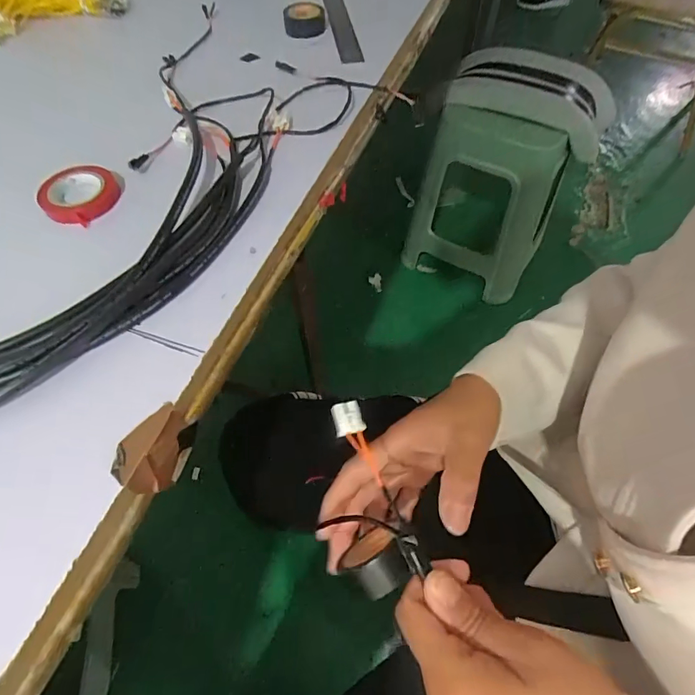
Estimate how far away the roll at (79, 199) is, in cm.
35.8
